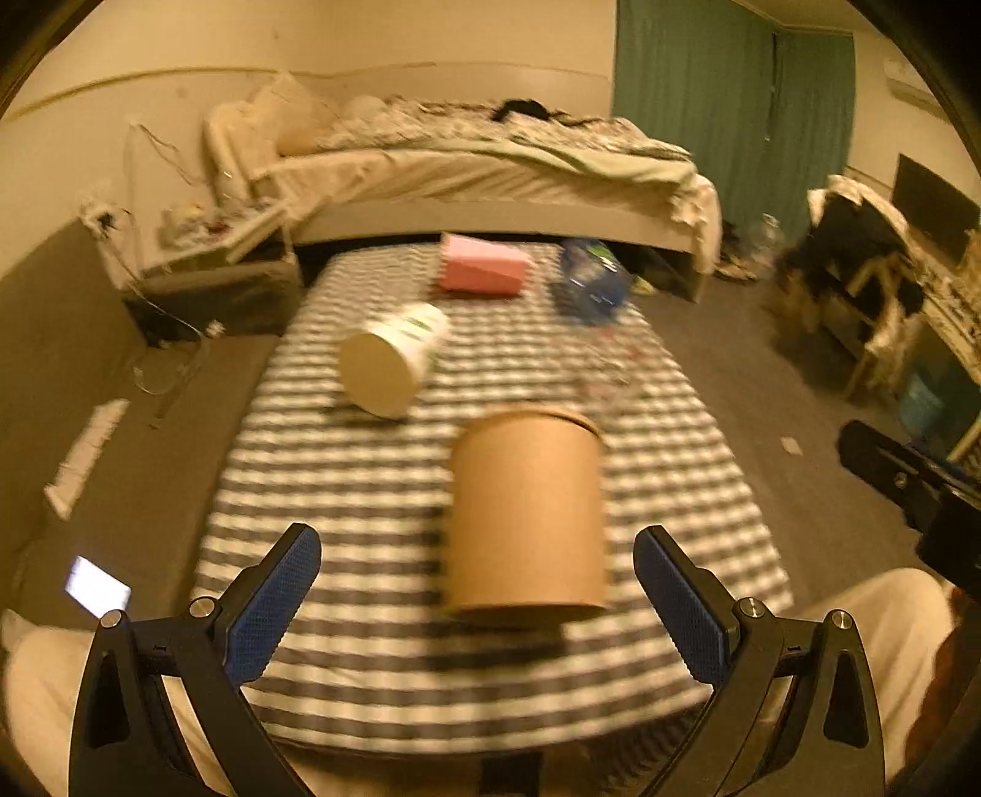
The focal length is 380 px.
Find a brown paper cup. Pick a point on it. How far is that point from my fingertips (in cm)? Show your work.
Where the fingertips would meet: at (475, 518), depth ≈ 13.1 cm
Brown paper cup: at (528, 515), depth ≈ 14.3 cm
Forward = object depth - fingertip depth = 14.3 - 13.1 = 1.2 cm
Right of the fingertips ≈ 2.0 cm
Down from the fingertips ≈ 0.2 cm
Total distance = sqrt(forward^2 + right^2 + down^2) = sqrt(1.2^2 + 2.0^2 + 0.2^2) = 2.3 cm
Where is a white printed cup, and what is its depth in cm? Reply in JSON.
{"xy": [393, 362], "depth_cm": 24.3}
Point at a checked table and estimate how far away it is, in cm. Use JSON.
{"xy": [381, 491], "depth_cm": 23.5}
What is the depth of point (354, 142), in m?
1.142
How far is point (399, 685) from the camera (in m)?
0.152
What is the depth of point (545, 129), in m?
1.256
